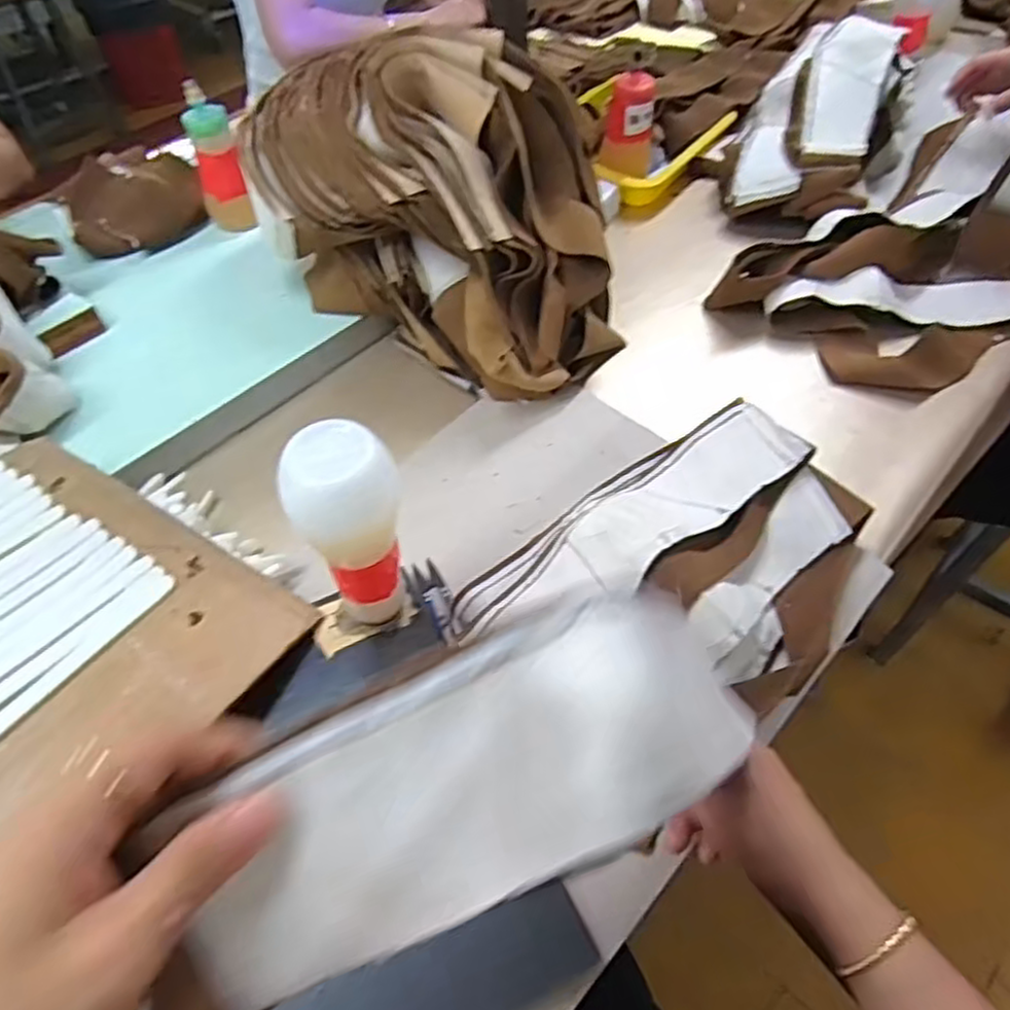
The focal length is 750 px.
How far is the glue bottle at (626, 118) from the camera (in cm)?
91.9
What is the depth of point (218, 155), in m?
0.842
